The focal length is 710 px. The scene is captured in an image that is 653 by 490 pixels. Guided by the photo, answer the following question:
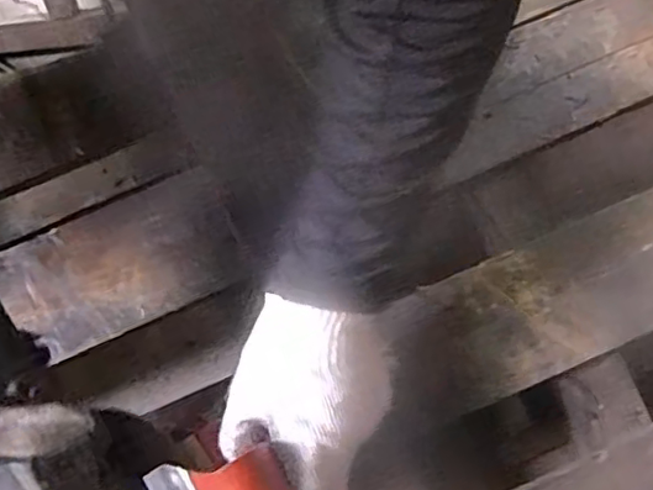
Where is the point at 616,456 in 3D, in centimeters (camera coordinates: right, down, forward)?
(21.5, 15.5, 49.6)

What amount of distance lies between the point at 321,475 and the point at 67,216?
0.310 m

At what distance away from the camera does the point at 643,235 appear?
52.0 centimetres

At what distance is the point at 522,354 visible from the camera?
0.509m

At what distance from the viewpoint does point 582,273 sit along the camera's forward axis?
51.7cm

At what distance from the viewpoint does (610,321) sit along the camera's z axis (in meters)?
0.504

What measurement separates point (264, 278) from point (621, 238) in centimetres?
28.4

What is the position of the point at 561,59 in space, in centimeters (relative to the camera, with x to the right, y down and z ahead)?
(19.0, -14.8, 55.0)

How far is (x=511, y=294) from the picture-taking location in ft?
1.717

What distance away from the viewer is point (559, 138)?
1.783 ft

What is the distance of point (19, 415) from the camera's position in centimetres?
39.8

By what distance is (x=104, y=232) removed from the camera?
57.2 centimetres

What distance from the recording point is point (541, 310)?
516 millimetres

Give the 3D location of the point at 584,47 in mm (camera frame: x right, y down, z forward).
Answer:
(211, -160, 554)
